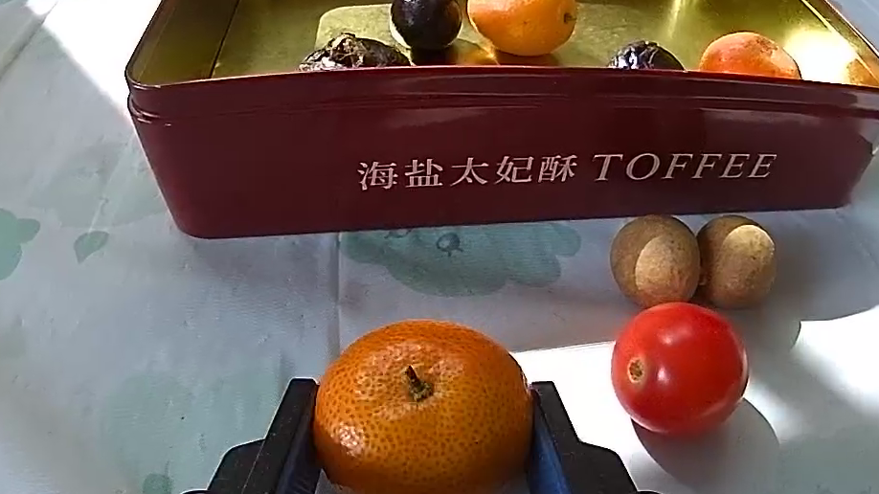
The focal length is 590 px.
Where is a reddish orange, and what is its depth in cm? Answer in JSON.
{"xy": [424, 408], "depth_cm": 9.6}
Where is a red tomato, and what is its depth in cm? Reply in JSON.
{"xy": [680, 361], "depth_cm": 11.0}
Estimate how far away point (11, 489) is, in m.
0.109
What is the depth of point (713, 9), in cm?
25.9
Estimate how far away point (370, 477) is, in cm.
9.4
